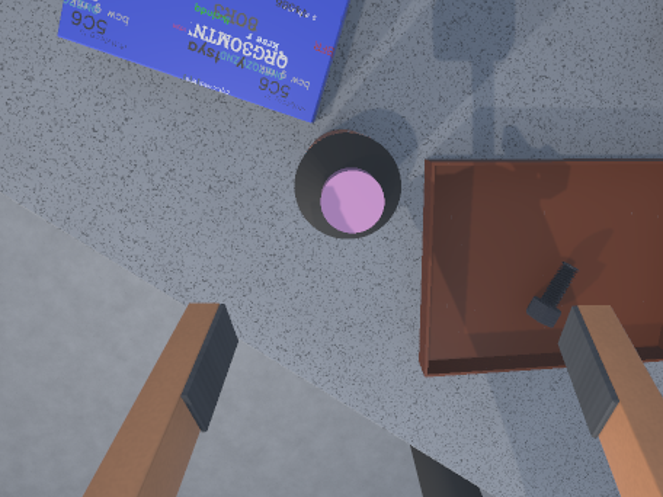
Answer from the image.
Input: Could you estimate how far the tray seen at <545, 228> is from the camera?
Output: Its depth is about 34.9 cm.
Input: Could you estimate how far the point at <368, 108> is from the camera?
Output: Its depth is about 32.3 cm.
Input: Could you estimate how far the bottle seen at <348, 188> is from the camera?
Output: Its depth is about 19.6 cm.
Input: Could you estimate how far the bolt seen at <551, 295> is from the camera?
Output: Its depth is about 34.9 cm.
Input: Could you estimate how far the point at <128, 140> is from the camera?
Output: Its depth is about 33.1 cm.
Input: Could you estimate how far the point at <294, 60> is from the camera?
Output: Its depth is about 26.7 cm.
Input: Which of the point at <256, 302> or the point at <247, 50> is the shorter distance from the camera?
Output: That would be the point at <247, 50>.
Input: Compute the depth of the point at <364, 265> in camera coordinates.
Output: The camera is 36.1 cm from the point at <364, 265>.
